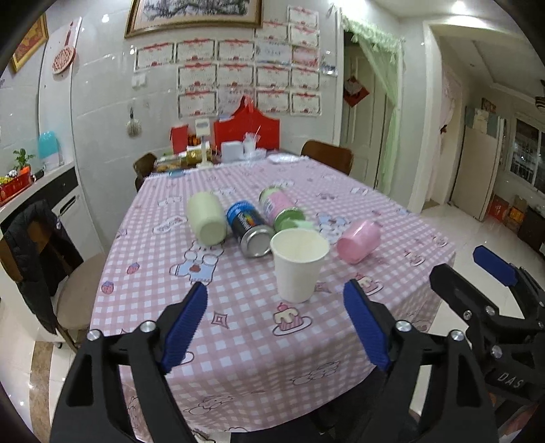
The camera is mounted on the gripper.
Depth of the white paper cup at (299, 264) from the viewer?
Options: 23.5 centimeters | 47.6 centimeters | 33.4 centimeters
23.5 centimeters

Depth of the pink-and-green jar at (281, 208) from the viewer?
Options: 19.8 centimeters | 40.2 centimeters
40.2 centimeters

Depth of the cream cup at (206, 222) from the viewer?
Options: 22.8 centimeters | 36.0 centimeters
36.0 centimeters

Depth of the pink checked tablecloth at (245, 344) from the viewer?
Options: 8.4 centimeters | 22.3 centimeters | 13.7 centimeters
22.3 centimeters

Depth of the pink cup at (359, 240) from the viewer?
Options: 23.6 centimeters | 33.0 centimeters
33.0 centimeters

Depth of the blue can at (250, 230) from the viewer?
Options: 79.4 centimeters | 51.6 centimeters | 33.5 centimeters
33.5 centimeters

